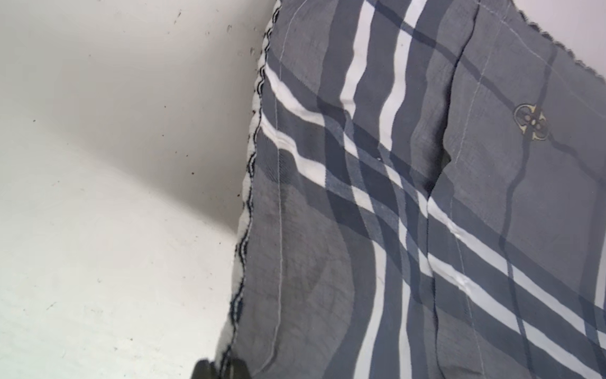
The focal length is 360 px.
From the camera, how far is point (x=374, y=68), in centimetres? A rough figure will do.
28 centimeters
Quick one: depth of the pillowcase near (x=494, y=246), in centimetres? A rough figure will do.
32 centimeters
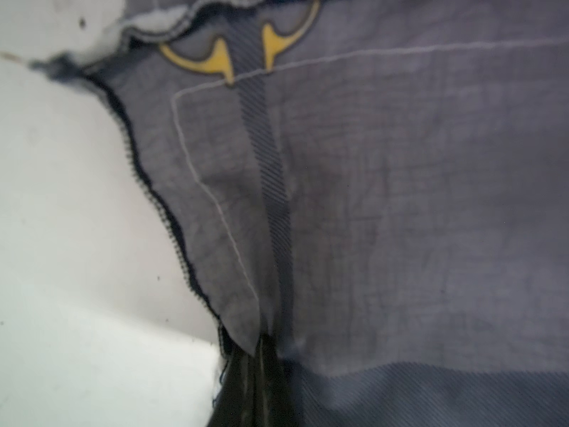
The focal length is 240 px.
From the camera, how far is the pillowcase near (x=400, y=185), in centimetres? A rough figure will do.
7 centimeters
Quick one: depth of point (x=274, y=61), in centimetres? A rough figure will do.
6 centimeters
